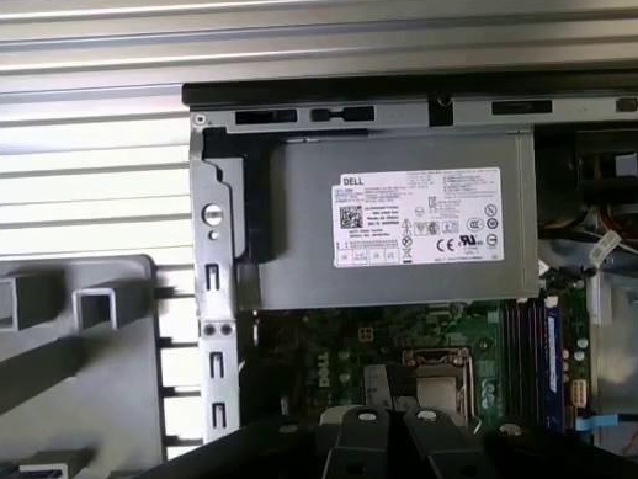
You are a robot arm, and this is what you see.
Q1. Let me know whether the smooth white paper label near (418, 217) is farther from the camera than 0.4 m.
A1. no

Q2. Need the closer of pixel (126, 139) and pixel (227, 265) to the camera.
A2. pixel (227, 265)

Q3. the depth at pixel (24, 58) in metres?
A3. 0.386 m

